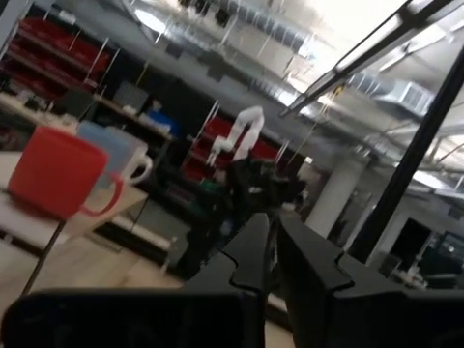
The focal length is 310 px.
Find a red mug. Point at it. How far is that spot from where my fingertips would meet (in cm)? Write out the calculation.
Where the fingertips would meet: at (277, 232), depth ≈ 11.0 cm
Red mug: at (60, 173), depth ≈ 35.3 cm
Ahead = object depth − fingertip depth = 35.3 − 11.0 = 24.3 cm
Right of the fingertips ≈ -22.4 cm
Down from the fingertips ≈ -2.4 cm
Total distance = √(ahead² + right² + down²) = √(24.3² + (-22.4)² + (-2.4)²) = 33.1 cm
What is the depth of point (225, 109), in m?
4.64
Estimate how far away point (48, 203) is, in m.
0.36
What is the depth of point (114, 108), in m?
4.31
